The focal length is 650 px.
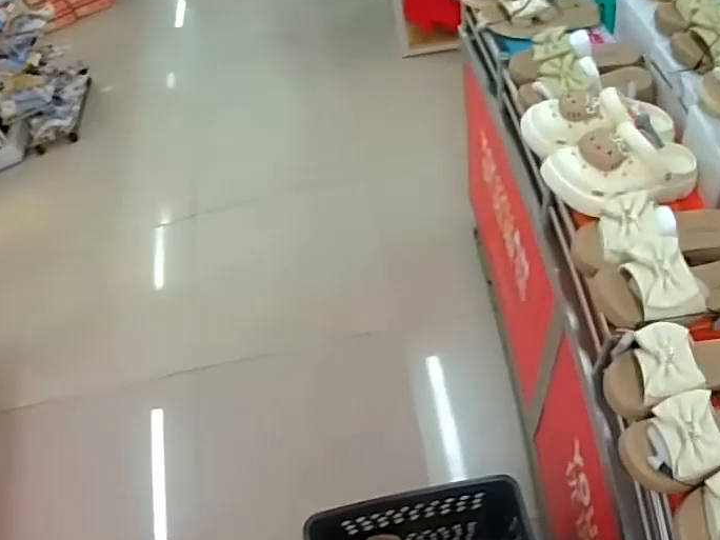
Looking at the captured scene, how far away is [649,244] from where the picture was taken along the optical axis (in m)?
0.78

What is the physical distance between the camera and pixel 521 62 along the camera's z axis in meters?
1.11

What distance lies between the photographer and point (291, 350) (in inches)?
85.62

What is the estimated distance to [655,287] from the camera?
744 millimetres

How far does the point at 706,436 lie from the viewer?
2.070 ft

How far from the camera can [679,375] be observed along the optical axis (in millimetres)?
681

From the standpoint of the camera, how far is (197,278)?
216.9cm
